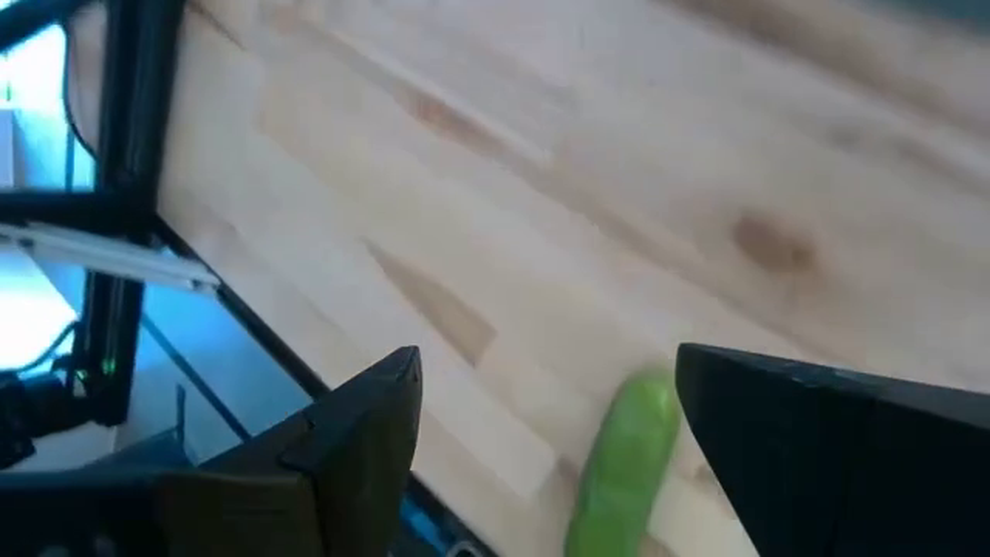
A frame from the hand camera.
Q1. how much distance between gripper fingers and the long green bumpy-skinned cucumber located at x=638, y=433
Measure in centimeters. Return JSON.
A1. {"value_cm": 13.5}

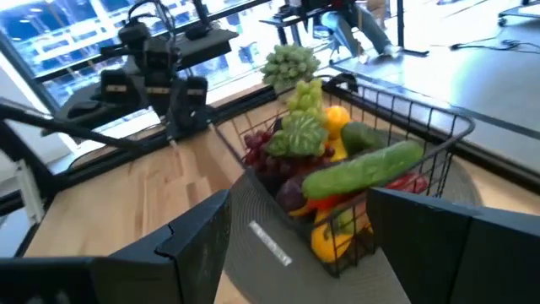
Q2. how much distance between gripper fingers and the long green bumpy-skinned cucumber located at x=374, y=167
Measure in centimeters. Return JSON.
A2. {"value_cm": 20.4}

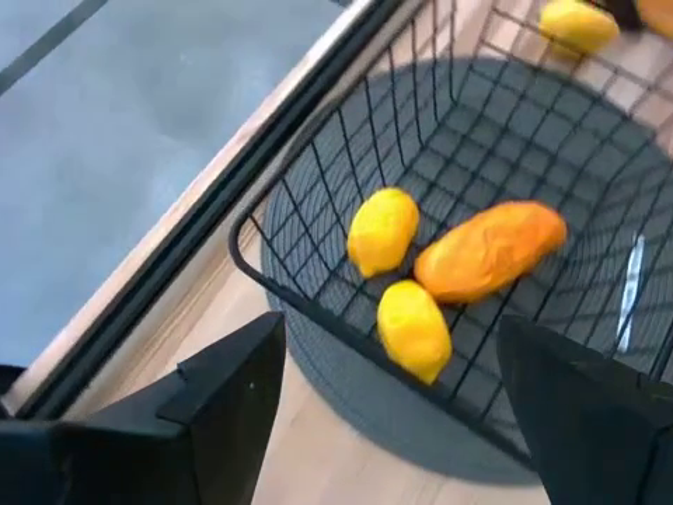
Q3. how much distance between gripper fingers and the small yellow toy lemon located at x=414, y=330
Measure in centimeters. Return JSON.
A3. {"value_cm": 19.6}

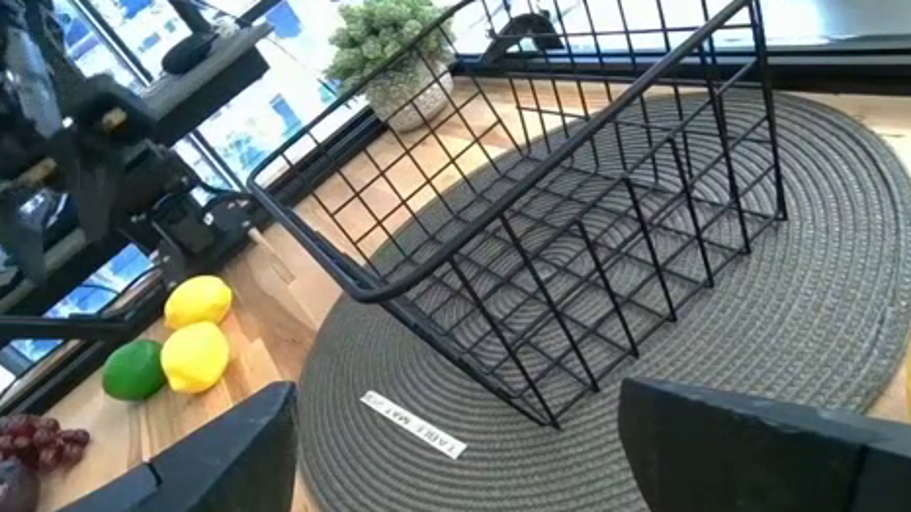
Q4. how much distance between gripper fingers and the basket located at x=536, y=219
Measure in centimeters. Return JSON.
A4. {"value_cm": 35.2}

